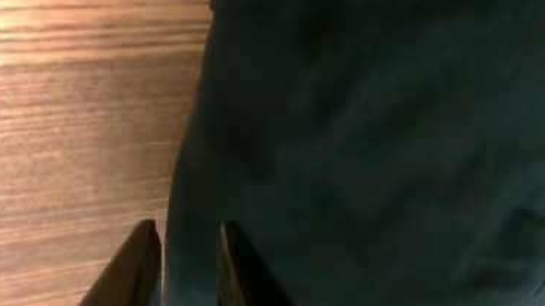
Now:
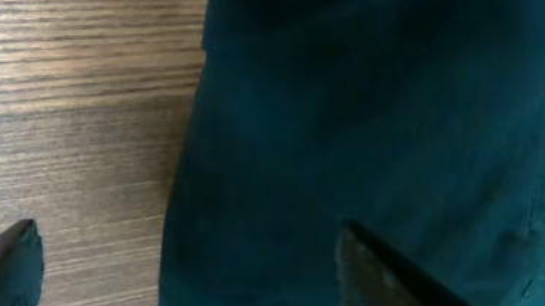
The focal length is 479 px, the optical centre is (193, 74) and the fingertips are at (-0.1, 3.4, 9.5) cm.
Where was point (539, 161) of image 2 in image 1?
out of view
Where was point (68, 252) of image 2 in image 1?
[82, 211]
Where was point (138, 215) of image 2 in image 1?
[155, 175]
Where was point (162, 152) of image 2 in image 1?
[182, 111]
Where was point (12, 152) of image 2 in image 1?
[27, 104]
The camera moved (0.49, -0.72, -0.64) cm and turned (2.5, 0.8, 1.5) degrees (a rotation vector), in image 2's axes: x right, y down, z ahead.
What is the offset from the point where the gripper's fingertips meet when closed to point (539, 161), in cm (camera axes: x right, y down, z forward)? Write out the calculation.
Same point in image 1: out of view, so can't triangulate
Depth ≈ 19.5 cm
Right of the camera ≈ 14.3 cm
Down from the camera ≈ 3.6 cm
Offset = (right, down, depth) − fingertips = (14.3, 3.6, 19.5) − (-0.1, 3.4, 9.5) = (14.4, 0.2, 10.0) cm
Between the fingers? no
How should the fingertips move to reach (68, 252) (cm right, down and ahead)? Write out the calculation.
Same point in image 1: (82, 211)
Lens distortion: small
Without the rotation = (82, 211) rotated by (-2.5, -0.8, -1.5) degrees = (77, 237)
Parallax in y = 237 − 252 = -15 px
Pixels from centre = 237 − 74 = 163 px
Depth = (focal length × move down − pixels from centre × move ahead) ÷ parallax = (479 × (-0.72) − 163 × (-0.64)) ÷ (-15) = (-344.88 − (-104.32)) ÷ (-15) = -240.56 ÷ (-15) = 16.0 cm
Right of the camera = (x − centre x) × depth ÷ focal length = (68 − 193) × 16.0 ÷ 479 = -4.2 cm
Down from the camera = (y − centre y) × depth ÷ focal length = (252 − 74) × 16.0 ÷ 479 = 5.9 cm
Offset = (right, down, depth) − fingertips = (-4.2, 5.9, 16.0) − (-0.1, 3.4, 9.5) = (-4.1, 2.5, 6.5) cm
Between the fingers? no
